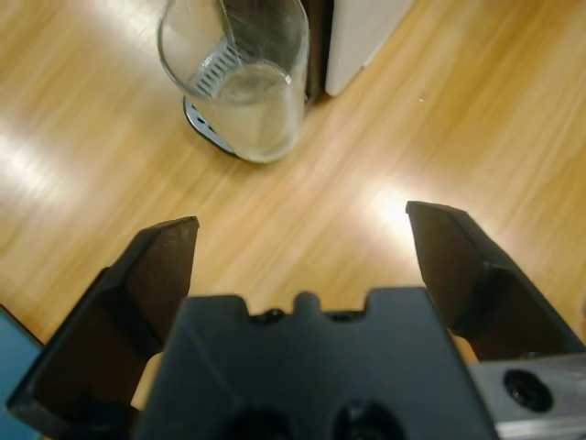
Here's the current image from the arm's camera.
- Where along the depth axis is the surface at [499, 182], counting from the camera, in cm? Reply in plain English.
- From where the picture was taken, the surface at [499, 182] is about 23.2 cm away.
- Between the surface at [82, 410] and the surface at [202, 219], what's closest to the camera? Reply in plain English.
- Out of the surface at [82, 410] and the surface at [202, 219], closest to the camera is the surface at [82, 410].
- Tell me if the surface at [345, 169] is nearer to the camera than 10 cm.
- nope
- How far is the surface at [271, 155] from where the picture was taken, in cm? Reply in plain English.
- The range from the camera to the surface at [271, 155] is 20.8 cm.
- Distance from the surface at [499, 182] to the surface at [345, 169], in cm? Reply in plain English.
- Measured in 3D, the distance from the surface at [345, 169] to the surface at [499, 182] is 13.2 cm.
- Compute the depth of the surface at [122, 250] in camera coordinates. In cm, please. Reply in plain English.
- The surface at [122, 250] has a depth from the camera of 22.8 cm.
